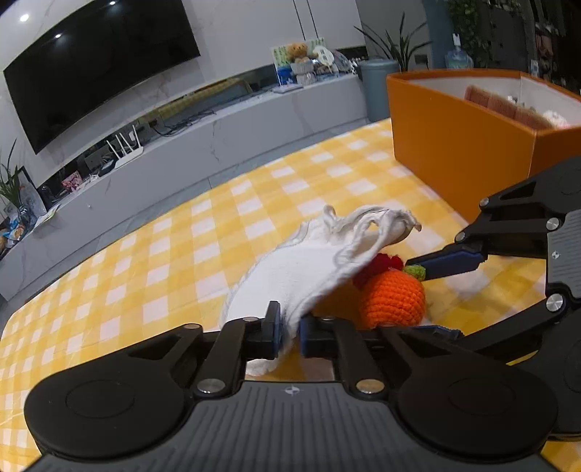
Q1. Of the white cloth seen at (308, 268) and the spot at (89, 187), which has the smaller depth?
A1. the white cloth seen at (308, 268)

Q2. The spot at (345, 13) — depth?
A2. 132.5cm

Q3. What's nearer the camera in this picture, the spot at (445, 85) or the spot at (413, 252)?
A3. the spot at (413, 252)

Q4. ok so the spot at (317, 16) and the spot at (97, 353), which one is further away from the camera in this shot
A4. the spot at (317, 16)

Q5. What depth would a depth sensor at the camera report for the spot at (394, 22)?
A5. 143.5cm

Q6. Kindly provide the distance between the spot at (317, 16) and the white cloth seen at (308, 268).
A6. 187.6cm

